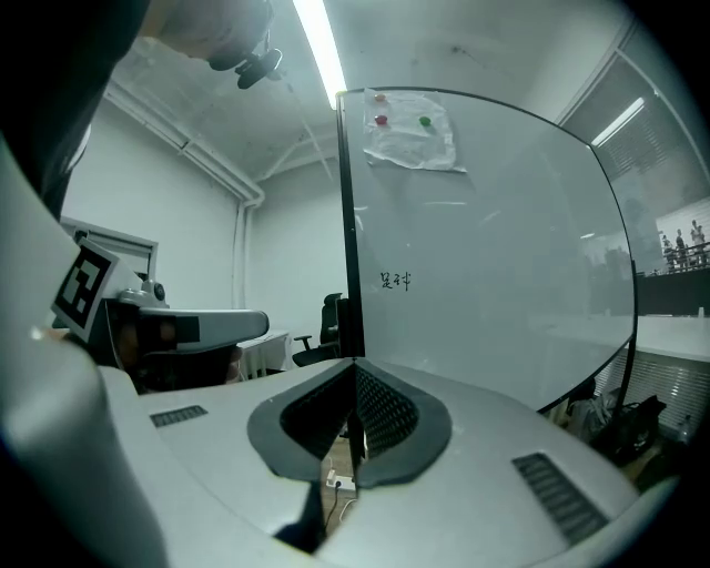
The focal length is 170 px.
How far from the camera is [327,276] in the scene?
2.125 m

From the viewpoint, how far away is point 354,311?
0.269 m

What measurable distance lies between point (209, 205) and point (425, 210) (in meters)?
2.543

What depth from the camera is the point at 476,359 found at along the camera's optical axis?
24.2 cm

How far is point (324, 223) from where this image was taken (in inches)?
86.11

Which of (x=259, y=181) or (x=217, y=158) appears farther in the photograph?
(x=259, y=181)

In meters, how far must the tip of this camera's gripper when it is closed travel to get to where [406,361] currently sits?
0.191

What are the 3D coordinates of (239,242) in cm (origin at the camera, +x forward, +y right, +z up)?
(214.4, -169.0, 56.4)

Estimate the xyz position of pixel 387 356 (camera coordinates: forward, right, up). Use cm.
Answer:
(25.8, 5.3, -12.3)

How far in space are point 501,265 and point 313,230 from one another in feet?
7.312

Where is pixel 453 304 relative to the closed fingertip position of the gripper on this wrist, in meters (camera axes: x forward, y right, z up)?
(0.148, 0.169, 0.014)

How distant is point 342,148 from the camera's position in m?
0.301

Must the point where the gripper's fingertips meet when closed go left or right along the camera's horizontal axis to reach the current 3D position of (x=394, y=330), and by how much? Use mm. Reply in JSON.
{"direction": "right", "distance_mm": 70}

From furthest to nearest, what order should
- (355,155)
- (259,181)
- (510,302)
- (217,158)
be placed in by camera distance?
(259,181), (217,158), (355,155), (510,302)

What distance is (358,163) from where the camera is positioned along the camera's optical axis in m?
0.291

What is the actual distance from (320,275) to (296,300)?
462 millimetres

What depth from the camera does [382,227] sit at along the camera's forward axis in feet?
0.906

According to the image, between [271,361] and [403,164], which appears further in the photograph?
[271,361]

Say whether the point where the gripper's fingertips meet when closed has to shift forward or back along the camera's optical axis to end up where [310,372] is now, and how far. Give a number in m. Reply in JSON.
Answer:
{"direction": "back", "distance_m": 0.021}

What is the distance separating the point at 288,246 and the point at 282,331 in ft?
3.840

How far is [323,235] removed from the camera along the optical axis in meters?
2.176

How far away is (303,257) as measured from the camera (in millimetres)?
2201

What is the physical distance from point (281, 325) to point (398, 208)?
2326 mm

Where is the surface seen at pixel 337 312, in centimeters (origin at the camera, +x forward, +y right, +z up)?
(26.7, -2.8, -5.0)

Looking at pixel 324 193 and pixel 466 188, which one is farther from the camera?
pixel 324 193

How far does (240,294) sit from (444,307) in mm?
2593

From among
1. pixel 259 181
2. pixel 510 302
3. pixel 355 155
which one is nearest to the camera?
pixel 510 302
